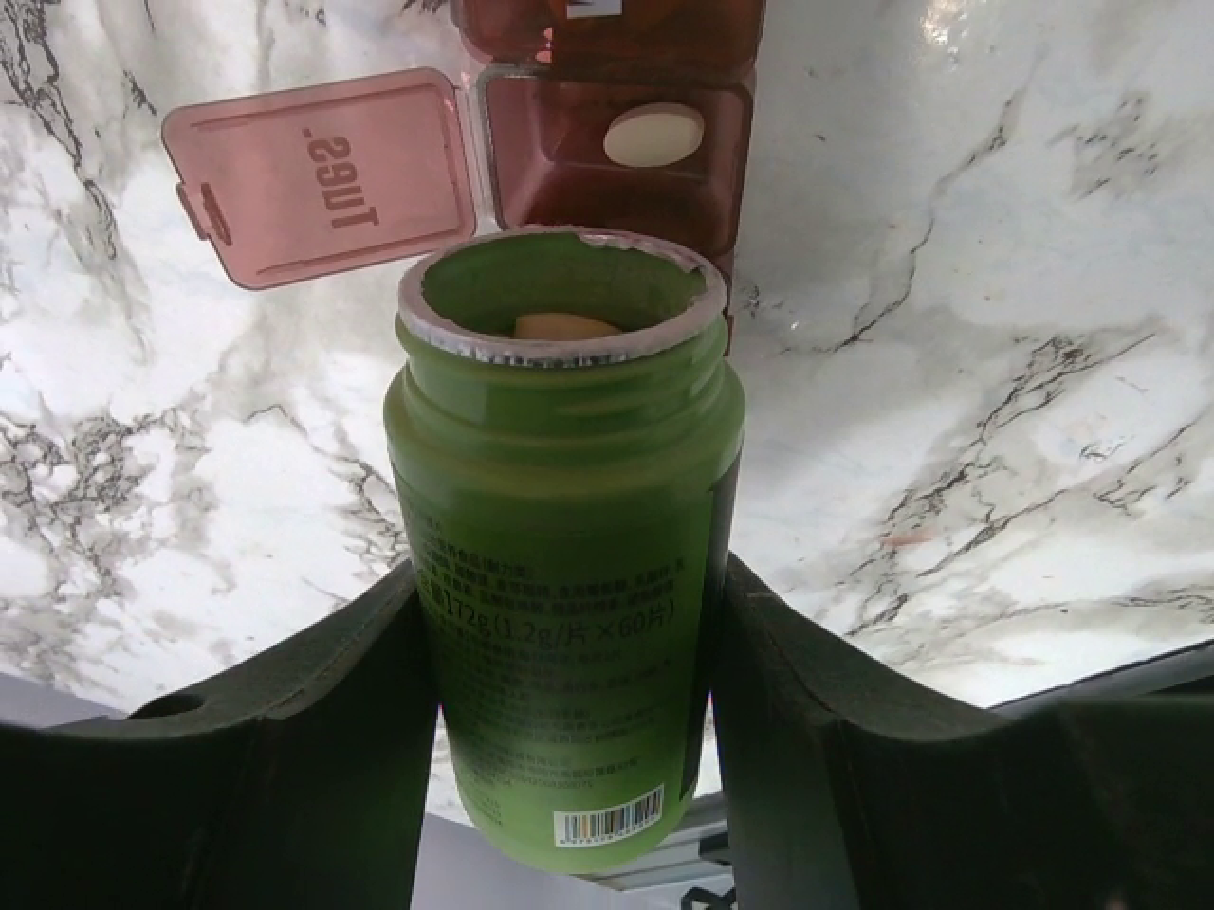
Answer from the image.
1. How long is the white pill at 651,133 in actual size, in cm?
Roughly 1.5 cm
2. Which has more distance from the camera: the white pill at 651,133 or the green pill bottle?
The white pill
